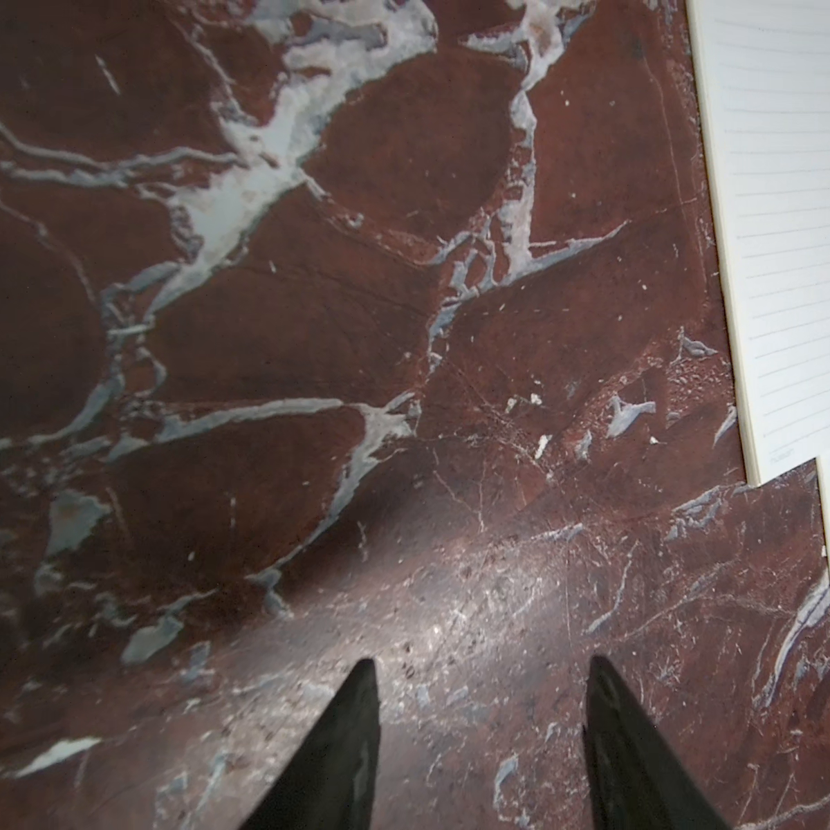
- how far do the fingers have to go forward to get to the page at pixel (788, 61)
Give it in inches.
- 7.6 inches
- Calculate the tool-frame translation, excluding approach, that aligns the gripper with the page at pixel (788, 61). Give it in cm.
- 14.1 centimetres right, 12.6 centimetres up
